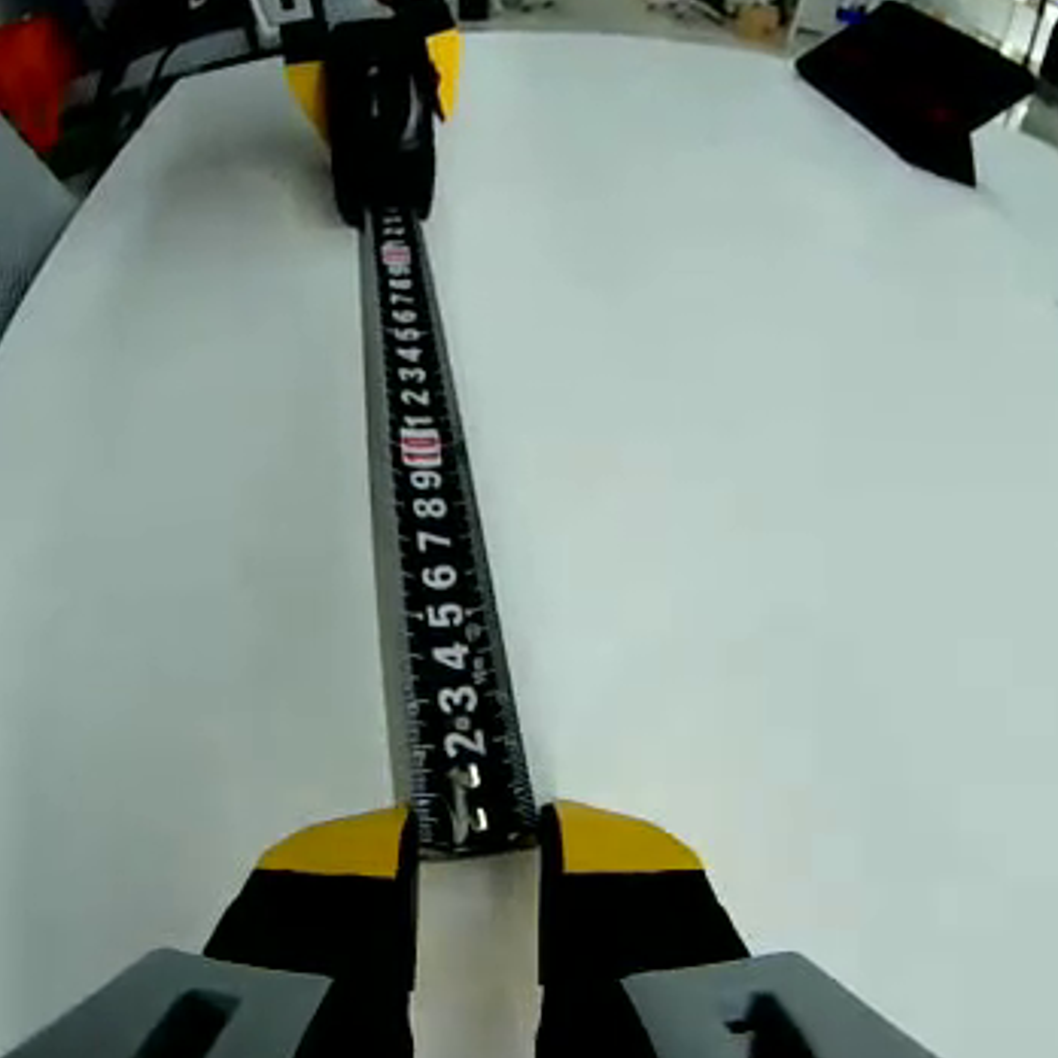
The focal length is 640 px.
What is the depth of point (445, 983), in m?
0.102
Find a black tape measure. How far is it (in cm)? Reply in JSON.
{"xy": [466, 785], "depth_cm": 11.4}
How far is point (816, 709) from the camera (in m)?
0.136
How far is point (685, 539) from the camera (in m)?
0.166
